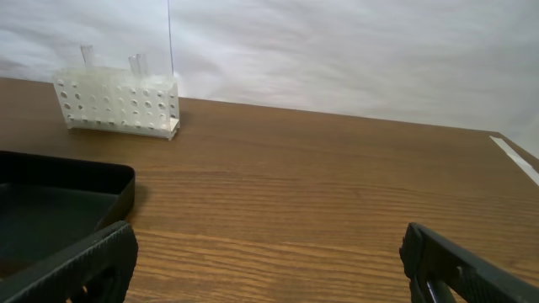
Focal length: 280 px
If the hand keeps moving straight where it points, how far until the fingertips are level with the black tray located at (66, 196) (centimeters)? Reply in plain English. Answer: Counting only the direction the gripper points, the black tray located at (66, 196) is ahead of the jaw tips by 19.1 cm.
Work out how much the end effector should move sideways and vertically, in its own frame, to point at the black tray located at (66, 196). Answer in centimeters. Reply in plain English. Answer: To center the black tray located at (66, 196) on the tool axis, the gripper moves 25.0 cm left and 12.9 cm down.
